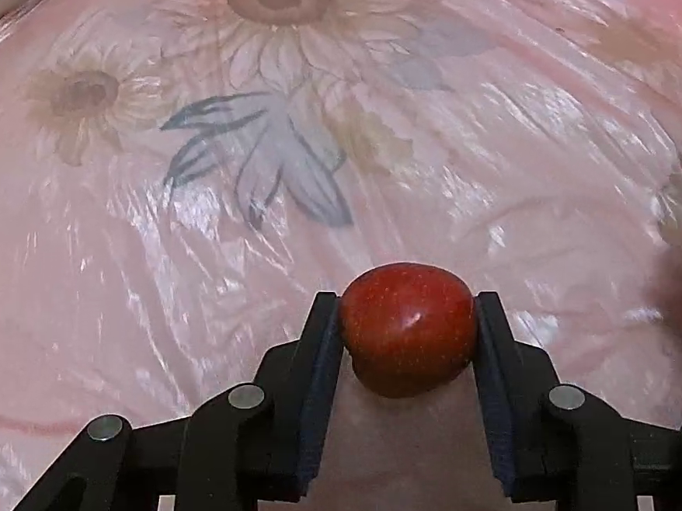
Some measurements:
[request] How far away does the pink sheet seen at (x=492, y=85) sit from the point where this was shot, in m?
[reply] 0.20 meters
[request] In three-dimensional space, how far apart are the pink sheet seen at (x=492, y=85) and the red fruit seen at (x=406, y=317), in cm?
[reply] 13 centimeters
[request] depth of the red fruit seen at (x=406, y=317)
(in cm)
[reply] 10 centimeters
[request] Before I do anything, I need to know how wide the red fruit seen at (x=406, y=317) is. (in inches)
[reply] 1 inch
